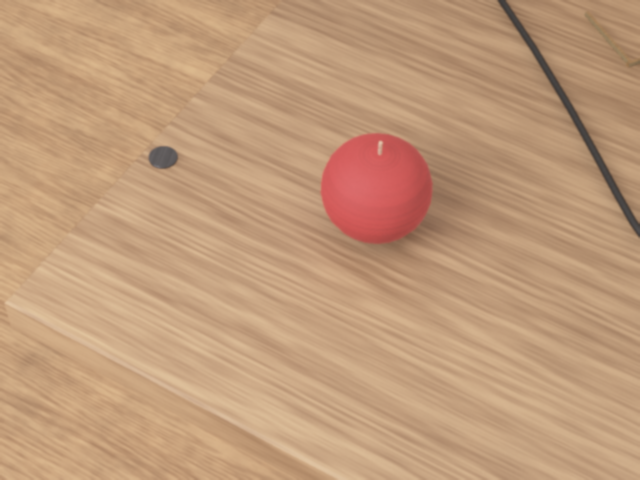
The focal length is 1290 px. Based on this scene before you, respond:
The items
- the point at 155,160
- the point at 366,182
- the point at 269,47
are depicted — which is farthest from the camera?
the point at 269,47

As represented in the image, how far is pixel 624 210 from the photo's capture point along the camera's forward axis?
89.0 cm

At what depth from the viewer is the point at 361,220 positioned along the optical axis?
83.0 centimetres

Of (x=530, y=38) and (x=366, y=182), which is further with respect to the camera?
(x=530, y=38)

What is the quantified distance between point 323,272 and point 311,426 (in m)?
0.118

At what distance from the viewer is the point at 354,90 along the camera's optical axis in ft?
3.161

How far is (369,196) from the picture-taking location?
2.697 ft

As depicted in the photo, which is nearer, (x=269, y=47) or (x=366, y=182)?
(x=366, y=182)

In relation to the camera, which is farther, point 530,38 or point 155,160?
point 530,38

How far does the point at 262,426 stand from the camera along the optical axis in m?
0.781

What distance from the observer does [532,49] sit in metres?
0.990

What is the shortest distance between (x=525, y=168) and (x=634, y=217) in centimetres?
8.5

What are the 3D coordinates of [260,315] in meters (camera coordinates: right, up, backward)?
(-0.038, -0.049, -0.833)

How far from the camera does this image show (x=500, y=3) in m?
1.023

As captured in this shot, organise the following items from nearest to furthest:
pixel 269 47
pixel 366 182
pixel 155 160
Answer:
pixel 366 182 → pixel 155 160 → pixel 269 47

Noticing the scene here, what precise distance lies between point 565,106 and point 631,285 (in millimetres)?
164

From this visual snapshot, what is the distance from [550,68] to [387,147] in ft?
0.672

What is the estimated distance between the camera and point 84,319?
82.7cm

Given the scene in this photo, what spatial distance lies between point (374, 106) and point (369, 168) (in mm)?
139

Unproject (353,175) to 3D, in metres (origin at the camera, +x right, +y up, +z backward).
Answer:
(0.021, 0.041, -0.826)

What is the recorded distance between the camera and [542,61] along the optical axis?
98.0 centimetres

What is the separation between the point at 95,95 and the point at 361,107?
3.223 feet

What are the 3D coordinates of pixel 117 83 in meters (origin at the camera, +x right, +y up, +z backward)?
(-0.295, 0.228, -1.878)
